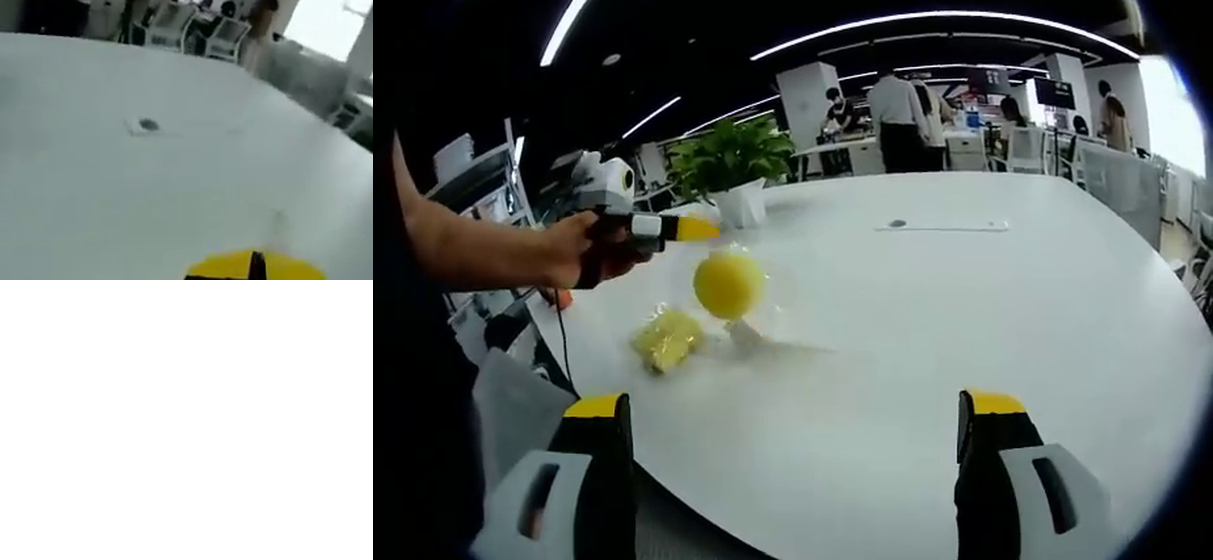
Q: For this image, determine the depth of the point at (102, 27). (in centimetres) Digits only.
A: 273.8
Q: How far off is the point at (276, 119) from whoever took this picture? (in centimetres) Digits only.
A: 75.5
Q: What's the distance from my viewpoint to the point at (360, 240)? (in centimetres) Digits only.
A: 35.8
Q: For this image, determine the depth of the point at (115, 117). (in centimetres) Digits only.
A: 49.7
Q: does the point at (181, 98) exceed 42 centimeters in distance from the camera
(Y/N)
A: Y
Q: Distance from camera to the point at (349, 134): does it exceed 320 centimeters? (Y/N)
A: N
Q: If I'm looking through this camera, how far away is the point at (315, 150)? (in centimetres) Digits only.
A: 63.8
